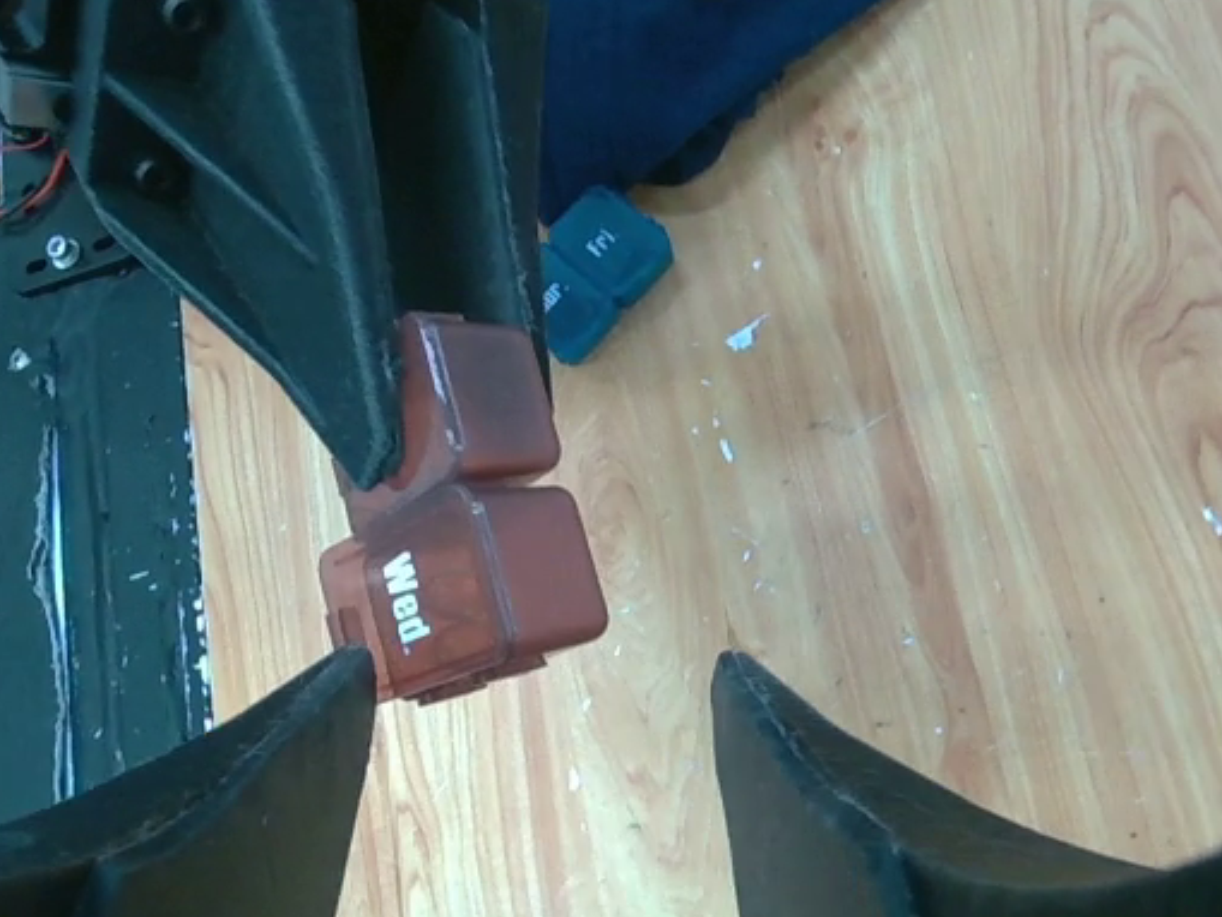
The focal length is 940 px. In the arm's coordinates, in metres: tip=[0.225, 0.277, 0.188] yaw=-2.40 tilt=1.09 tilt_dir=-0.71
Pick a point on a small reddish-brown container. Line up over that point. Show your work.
Small reddish-brown container: pixel (469, 582)
Spot straight below the gripper: (540, 676)
Offset right in the picture ≈ -0.006 m
Offset up in the picture ≈ 0.012 m
Picture right, in the arm's axes = (cos(yaw), sin(yaw)) = (cos(-2.40), sin(-2.40)) = (-0.737, -0.675)
Picture up, in the arm's axes = (-sin(yaw), cos(yaw)) = (0.675, -0.737)
Move = offset right × picture right + offset up × picture up = -0.006 × (-0.737, -0.675) + 0.012 × (0.675, -0.737) = (0.013, -0.005) m
New position = tip + move = (0.225, 0.277) + (0.013, -0.005) = (0.238, 0.272) m
Length of the move = √(0.013² + (-0.005)²) = 0.014 m
Lined up already (within 0.02 m)? 0.014 < 0.02, so yes
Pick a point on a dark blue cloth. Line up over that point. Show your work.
Dark blue cloth: pixel (654, 66)
Spot straight below the gripper: (540, 676)
Offset right in the picture ≈ 0.004 m
Offset up in the picture ≈ 0.210 m
Picture right, in the arm's axes = (cos(yaw), sin(yaw)) = (cos(-2.40), sin(-2.40)) = (-0.737, -0.675)
Picture up, in the arm's axes = (-sin(yaw), cos(yaw)) = (0.675, -0.737)
Move = offset right × picture right + offset up × picture up = 0.004 × (-0.737, -0.675) + 0.210 × (0.675, -0.737) = (0.139, -0.157) m
New position = tip + move = (0.225, 0.277) + (0.139, -0.157) = (0.364, 0.120) m
Length of the move = √(0.139² + (-0.157)²) = 0.210 m
Lined up already (within 0.02 m)? 0.210 ≥ 0.02, so no
